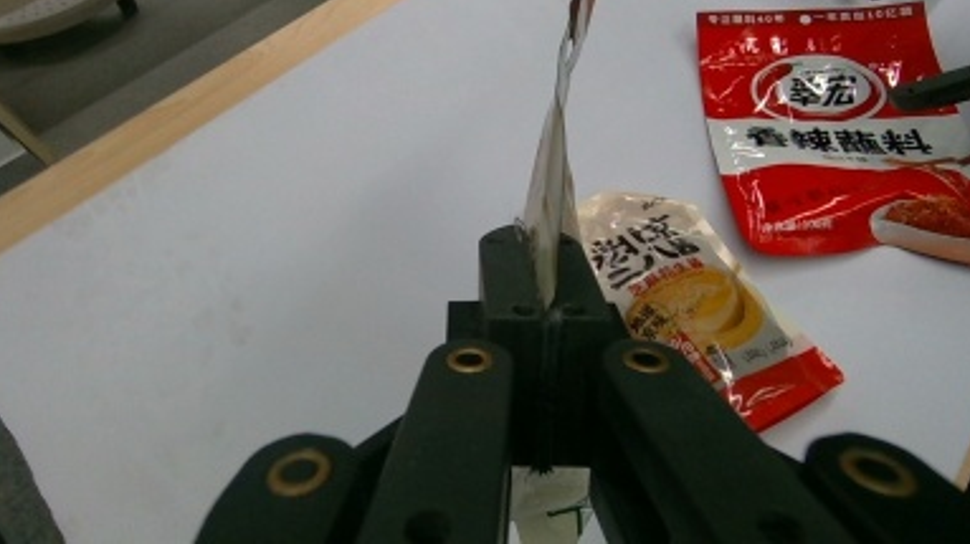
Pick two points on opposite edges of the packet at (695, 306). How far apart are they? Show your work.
Physical size ≈ 15.9 cm
Edge pixels: (596, 195), (791, 414)
Size in pixels = √((791 - 596)² + (414 - 195)²) = 293 px
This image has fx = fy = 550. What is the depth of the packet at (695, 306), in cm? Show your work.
Depth = focal length × physical size / size in pixels = 550 × 15.9 / 293 = 29.8 cm
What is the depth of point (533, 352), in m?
0.082
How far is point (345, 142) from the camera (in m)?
0.407
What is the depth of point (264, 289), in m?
0.340
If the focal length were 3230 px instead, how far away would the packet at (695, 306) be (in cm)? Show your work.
Depth = focal length × physical size / size in pixels = 3230 × 15.9 / 293 = 175.3 cm
